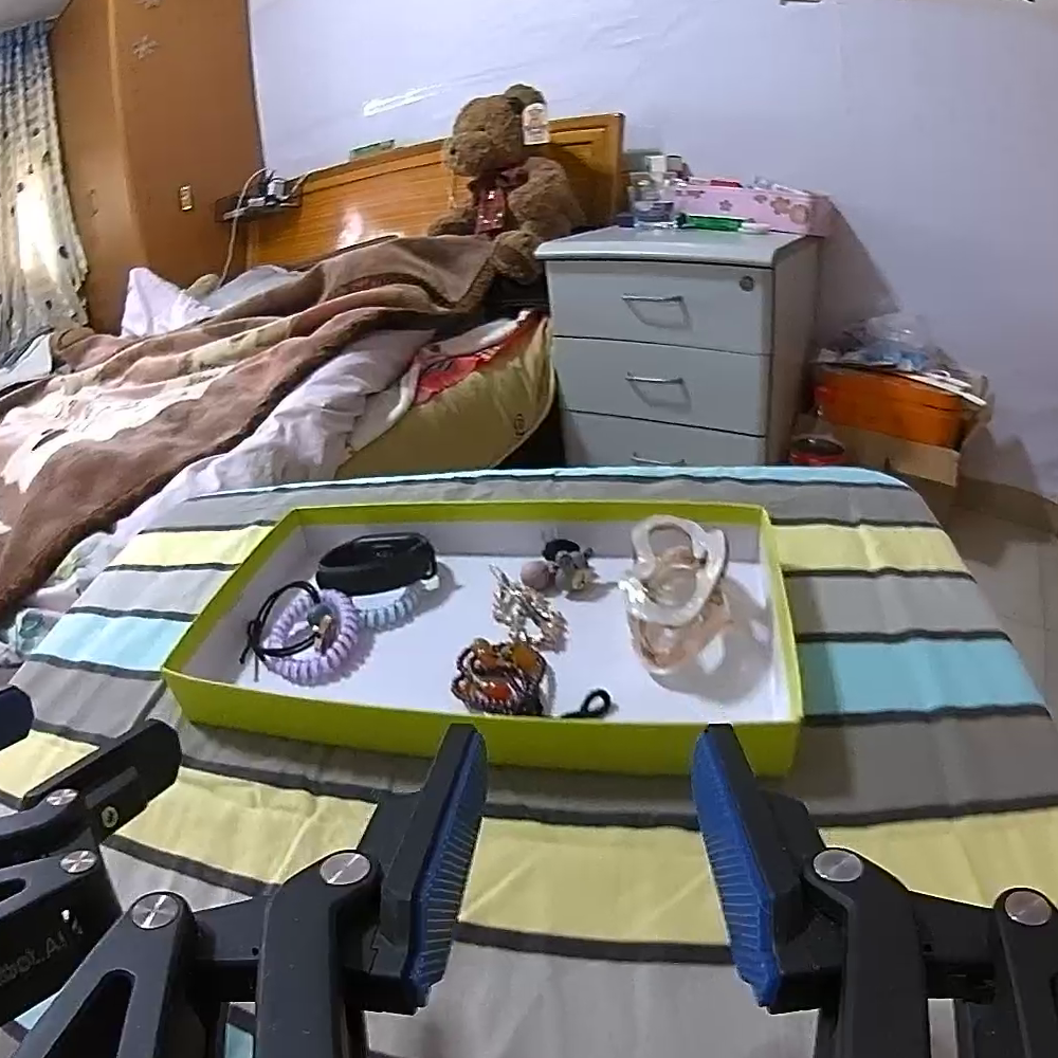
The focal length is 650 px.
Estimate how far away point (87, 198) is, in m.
1.56
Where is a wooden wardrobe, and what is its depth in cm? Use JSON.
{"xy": [151, 120], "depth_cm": 135.4}
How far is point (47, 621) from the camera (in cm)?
47.1
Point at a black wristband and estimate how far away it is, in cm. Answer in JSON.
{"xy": [368, 573], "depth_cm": 31.6}
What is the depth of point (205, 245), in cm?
172.6
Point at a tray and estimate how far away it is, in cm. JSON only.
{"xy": [368, 717], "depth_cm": 23.7}
